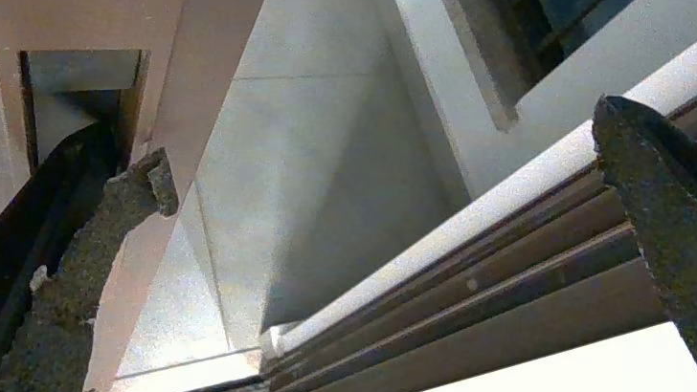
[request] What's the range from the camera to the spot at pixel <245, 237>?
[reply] 128.3 cm.
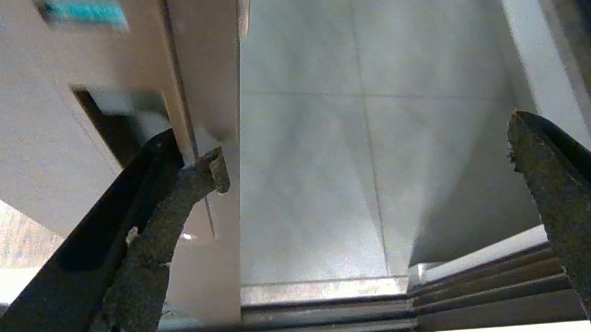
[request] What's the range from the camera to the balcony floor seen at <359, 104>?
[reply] 138.4 cm.
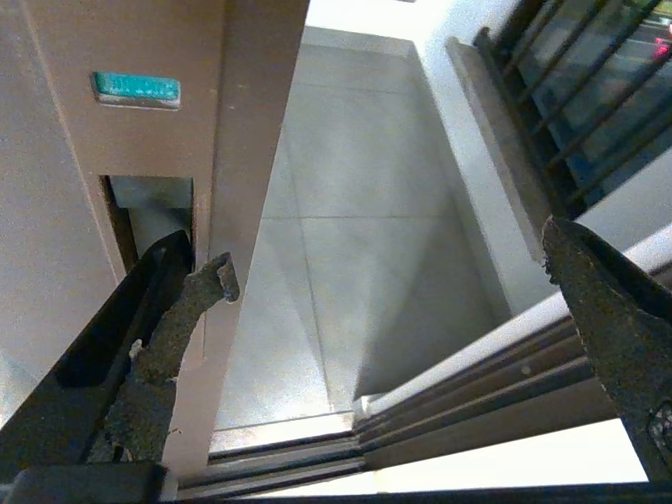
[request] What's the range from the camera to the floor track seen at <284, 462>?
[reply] 111.2 cm.
